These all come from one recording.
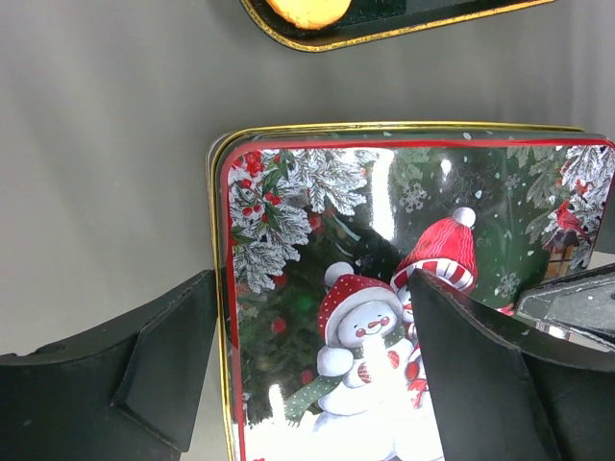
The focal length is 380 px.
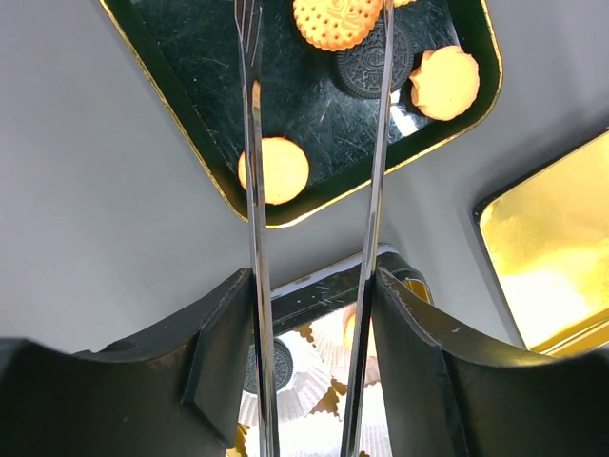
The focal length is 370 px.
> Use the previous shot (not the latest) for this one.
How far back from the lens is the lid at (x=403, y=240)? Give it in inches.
5.7 inches from the camera.
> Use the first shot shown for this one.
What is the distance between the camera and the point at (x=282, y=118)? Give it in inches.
Depth: 7.2 inches.
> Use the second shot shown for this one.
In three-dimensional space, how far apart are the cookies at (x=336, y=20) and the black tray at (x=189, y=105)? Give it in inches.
My estimate is 3.8 inches.
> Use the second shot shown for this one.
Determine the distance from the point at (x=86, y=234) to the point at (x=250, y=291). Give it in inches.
The distance is about 6.6 inches.
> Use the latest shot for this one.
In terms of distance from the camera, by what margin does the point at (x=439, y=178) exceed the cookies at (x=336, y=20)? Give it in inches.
Around 2.5 inches deeper.
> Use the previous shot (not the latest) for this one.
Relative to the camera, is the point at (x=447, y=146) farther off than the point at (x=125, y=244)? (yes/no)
No
